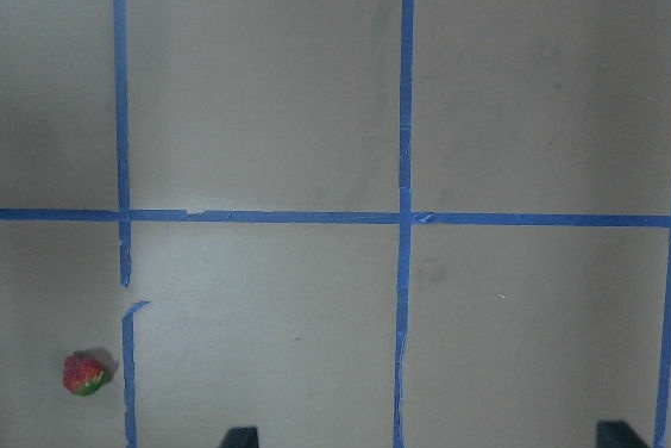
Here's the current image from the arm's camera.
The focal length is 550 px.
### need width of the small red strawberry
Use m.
approx. 0.034 meters

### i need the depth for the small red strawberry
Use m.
approx. 0.473 meters

